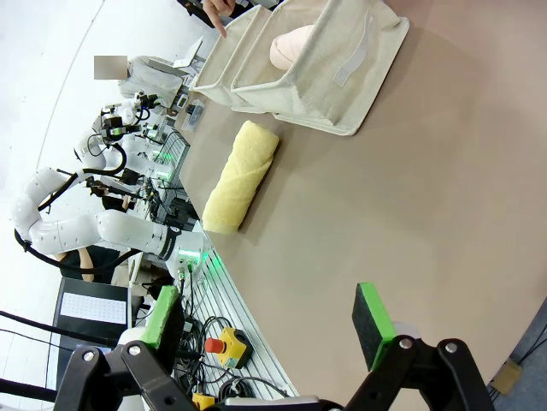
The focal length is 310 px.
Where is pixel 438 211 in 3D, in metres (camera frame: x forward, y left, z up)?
(0.280, -0.164, 0.001)

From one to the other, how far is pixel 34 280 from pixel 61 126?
223.2 cm

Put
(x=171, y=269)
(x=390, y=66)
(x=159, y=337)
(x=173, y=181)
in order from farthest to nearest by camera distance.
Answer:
(x=173, y=181) → (x=171, y=269) → (x=390, y=66) → (x=159, y=337)

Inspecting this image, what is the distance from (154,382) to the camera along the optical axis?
74 mm

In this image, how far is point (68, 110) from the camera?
3655 millimetres

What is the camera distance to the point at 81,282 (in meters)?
1.238

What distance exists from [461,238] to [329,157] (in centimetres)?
24.3

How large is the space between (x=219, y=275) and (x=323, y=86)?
73.0 cm

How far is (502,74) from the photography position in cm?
24.2

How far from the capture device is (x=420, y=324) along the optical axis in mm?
258

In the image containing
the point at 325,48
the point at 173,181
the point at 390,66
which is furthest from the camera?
the point at 173,181

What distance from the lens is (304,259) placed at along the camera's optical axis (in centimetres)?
42.5

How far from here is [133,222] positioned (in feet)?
3.173

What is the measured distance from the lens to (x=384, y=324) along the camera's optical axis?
0.333 feet

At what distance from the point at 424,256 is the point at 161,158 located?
2.641 m

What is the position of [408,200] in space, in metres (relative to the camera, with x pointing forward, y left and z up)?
(0.315, -0.145, 0.012)

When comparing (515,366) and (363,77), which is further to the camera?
(363,77)

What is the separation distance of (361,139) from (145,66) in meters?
2.600

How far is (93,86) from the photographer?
375.5 cm

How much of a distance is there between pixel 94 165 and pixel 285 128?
33.55 inches

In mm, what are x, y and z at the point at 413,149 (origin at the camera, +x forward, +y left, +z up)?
(327, -160, 71)

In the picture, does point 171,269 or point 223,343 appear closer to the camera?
point 223,343

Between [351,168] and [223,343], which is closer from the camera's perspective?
[351,168]
